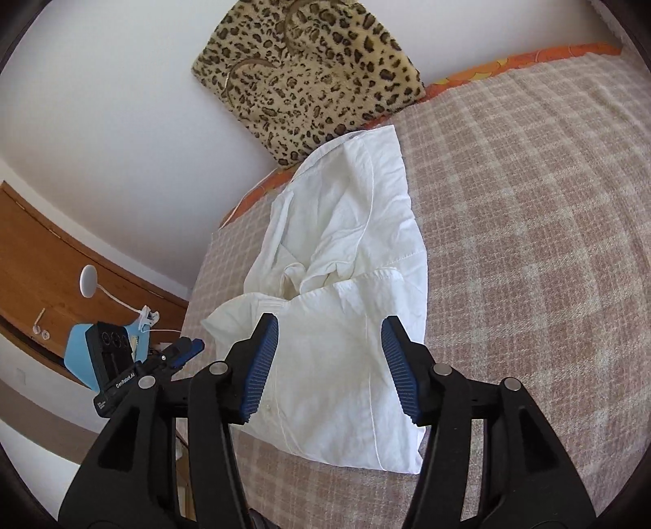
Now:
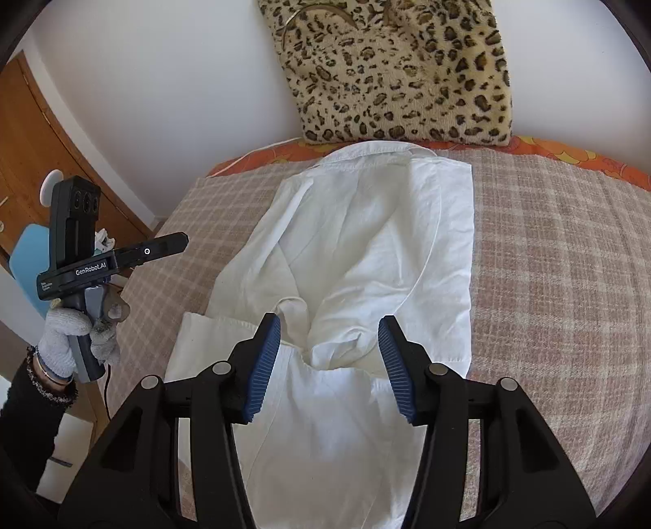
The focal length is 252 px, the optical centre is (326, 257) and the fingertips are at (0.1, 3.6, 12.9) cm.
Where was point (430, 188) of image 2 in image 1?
[361, 155]
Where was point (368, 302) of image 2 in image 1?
[337, 243]
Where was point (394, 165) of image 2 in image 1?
[342, 153]
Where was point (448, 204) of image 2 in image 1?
[377, 159]
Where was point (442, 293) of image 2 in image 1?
[388, 217]
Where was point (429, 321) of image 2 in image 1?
[383, 237]
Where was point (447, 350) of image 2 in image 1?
[402, 251]
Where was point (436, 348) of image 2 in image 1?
[393, 252]
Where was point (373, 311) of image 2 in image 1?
[344, 249]
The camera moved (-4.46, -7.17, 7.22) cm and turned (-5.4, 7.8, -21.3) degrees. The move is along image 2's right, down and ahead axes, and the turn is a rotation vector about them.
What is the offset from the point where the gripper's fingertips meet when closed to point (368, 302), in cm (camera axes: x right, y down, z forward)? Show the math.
Match in image 1: (337, 243)
Lens distortion: small
With the camera's turn undone = (337, 243) rotated by (5.4, -7.8, 21.3) degrees = (312, 218)
Disparity in y = 218 - 302 = -84 px
Pixels from centre = 218 - 257 = -39 px
Depth = (focal length * move down - pixels from centre * move ahead) / disparity = (252 * (-7.17) - (-39) * 7.22) / (-84) = (-1806.84 - (-281.58)) / (-84) = -1525.26 / (-84) = 18.2 cm
Right of the camera = (x - centre x) * depth / focal length = (368 - 326) * 18.2 / 252 = 3.0 cm
Down from the camera = (y - centre y) * depth / focal length = (302 - 257) * 18.2 / 252 = 3.2 cm
Offset = (right, down, depth) - fingertips = (3.0, 3.2, 18.2) - (0.1, 3.6, 12.9) = (2.9, -0.4, 5.3) cm
Would closing now pinch that exact spot? no
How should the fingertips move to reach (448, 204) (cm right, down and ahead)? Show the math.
Match in image 1: (377, 159)
Lens distortion: too large to triangulate
Estimated depth ≈ 20.8 cm
Right of the camera ≈ 11.2 cm
Down from the camera ≈ -4.8 cm
Offset = (right, down, depth) - fingertips = (11.2, -4.8, 20.8) - (0.1, 3.6, 12.9) = (11.1, -8.4, 7.9) cm
Would closing now pinch that exact spot? no
